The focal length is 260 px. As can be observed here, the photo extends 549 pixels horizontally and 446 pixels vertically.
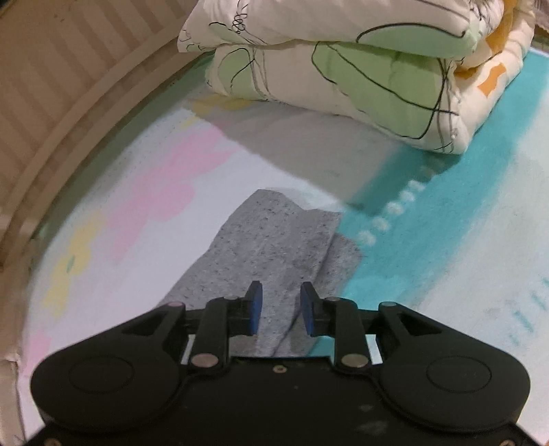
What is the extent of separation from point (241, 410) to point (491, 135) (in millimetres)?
356

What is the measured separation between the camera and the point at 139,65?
30.86 inches

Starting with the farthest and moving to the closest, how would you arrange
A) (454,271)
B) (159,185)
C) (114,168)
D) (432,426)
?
(114,168) → (159,185) → (454,271) → (432,426)

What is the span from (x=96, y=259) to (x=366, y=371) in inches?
20.72

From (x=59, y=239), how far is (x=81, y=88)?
61.8 cm

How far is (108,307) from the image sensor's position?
323 mm

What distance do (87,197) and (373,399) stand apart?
849mm

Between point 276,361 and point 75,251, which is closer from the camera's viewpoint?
point 276,361

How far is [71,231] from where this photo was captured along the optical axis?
1.876 feet

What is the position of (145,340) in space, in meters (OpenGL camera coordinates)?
(-0.038, -0.031, -0.061)

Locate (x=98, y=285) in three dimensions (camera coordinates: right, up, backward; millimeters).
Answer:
(-323, -98, -368)

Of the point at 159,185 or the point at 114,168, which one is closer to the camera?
the point at 159,185

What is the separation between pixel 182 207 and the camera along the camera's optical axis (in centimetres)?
35.5

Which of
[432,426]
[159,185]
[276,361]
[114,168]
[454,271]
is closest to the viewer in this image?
[432,426]

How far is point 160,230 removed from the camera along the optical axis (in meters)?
0.352

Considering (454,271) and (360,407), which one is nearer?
(360,407)

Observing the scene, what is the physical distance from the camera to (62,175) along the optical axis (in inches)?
32.06

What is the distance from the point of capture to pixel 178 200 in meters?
0.369

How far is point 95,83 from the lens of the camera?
2.345 feet

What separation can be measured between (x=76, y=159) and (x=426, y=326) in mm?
1248

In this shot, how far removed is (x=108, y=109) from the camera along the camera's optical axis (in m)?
0.813

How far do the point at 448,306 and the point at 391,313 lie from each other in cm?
13.7

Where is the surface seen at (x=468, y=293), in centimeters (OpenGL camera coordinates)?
(15.7, -5.3, -16.8)
